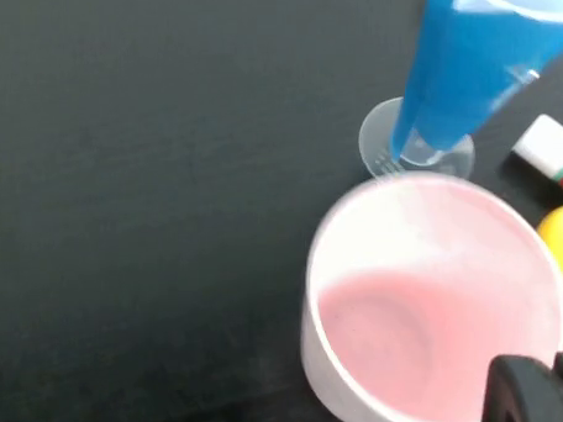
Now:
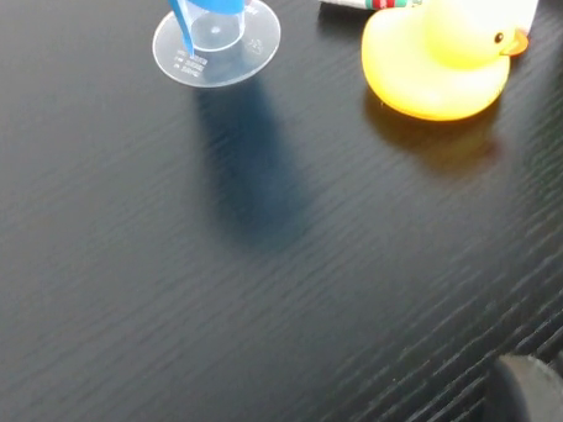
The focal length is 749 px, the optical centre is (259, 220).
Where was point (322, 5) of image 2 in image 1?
[512, 154]
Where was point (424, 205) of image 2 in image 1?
hidden
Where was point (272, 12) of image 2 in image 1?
[471, 142]
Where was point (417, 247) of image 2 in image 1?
out of view
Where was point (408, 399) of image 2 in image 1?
out of view
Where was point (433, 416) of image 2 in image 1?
out of view
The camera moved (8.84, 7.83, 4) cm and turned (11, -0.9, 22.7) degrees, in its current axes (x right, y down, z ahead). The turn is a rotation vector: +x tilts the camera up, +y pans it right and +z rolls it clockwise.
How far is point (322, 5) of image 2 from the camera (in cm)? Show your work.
Same point in image 1: (512, 154)
Lens distortion: small
With the camera's turn undone = (512, 154) rotated by (-11, 0.9, -22.7) degrees = (505, 200)
Disparity in y = 200 - 5 = 195 px
Pixels from centre = 200 - 220 = -20 px
Depth = (focal length * move down - pixels from centre * move ahead) / disparity = (749 * 7.83 - (-20) * 4) / 195 = (5864.67 - (-80)) / 195 = 5944.67 / 195 = 30.5 cm
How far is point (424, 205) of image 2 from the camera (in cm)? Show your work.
Same point in image 1: hidden, so can't triangulate
Depth by eye ~ 24.5 cm
